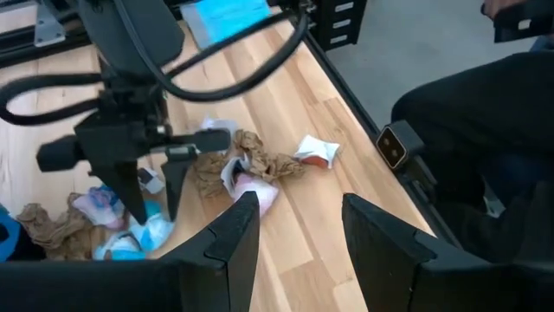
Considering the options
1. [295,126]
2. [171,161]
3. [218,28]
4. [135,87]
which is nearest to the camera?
[135,87]

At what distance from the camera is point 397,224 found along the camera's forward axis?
0.254 feet

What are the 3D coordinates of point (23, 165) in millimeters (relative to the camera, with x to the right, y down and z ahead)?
(-356, 10, 386)

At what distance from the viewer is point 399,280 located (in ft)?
0.218

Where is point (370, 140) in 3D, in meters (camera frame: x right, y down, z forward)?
(0.127, -0.025, 0.387)

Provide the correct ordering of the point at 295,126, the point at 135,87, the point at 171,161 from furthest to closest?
1. the point at 295,126
2. the point at 171,161
3. the point at 135,87

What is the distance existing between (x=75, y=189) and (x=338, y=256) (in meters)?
0.346

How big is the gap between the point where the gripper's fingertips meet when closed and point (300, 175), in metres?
0.252

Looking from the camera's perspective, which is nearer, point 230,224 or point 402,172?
point 230,224

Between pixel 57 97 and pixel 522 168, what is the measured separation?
2.645 ft

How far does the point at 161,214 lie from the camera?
12.96 inches

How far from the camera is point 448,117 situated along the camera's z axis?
1.784 feet

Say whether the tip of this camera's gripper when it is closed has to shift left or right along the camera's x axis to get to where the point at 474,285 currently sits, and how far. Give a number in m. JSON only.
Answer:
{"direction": "right", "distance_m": 0.022}

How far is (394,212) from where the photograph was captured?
336 mm

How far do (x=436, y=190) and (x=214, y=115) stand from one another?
31.3 centimetres

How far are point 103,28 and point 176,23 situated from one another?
0.167 feet

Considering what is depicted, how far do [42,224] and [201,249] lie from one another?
357 mm

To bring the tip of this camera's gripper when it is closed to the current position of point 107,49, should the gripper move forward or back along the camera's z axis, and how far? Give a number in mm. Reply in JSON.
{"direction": "forward", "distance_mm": 97}

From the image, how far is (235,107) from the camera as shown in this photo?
1.401 ft

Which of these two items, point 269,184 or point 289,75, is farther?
point 289,75

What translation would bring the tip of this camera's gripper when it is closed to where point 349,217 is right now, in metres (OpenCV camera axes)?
(0.014, 0.001, -0.013)

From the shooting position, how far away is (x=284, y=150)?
38.6cm

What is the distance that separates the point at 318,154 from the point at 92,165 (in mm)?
240

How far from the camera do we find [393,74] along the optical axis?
4.593ft

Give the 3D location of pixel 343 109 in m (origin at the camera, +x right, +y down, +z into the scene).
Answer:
(0.095, -0.073, 0.417)

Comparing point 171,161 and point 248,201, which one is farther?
point 171,161

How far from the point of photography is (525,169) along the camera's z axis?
49.5cm
